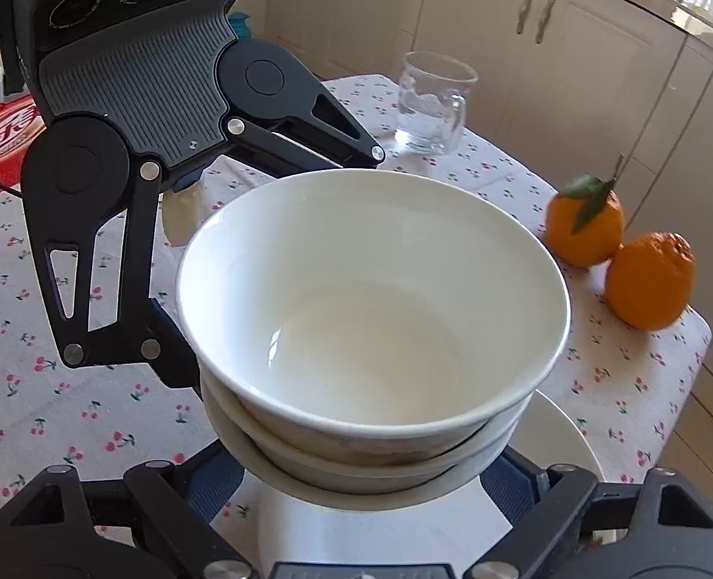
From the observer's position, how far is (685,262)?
298 mm

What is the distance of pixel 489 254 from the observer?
13.6 cm

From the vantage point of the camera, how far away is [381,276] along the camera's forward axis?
0.505 feet

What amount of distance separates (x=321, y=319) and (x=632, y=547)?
0.369ft

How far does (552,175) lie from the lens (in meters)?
1.139

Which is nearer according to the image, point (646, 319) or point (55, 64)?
point (55, 64)

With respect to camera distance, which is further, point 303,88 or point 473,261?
point 303,88

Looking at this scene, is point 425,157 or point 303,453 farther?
point 425,157

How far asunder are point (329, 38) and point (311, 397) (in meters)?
1.740

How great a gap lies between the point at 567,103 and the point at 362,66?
30.42 inches

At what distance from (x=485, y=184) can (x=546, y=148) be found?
80.7 centimetres

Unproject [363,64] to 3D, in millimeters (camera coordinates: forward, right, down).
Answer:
(1488, 23, -809)

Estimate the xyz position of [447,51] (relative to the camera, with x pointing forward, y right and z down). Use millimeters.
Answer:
(1205, 265, -715)

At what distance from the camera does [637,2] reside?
0.705 metres

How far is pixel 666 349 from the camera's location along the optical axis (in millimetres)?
344

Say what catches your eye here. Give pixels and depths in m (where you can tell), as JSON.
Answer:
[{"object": "plate", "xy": [555, 436], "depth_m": 0.211}, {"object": "glass mug", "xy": [433, 104]}]

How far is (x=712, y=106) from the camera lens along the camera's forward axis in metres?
0.706

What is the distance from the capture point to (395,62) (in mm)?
1377
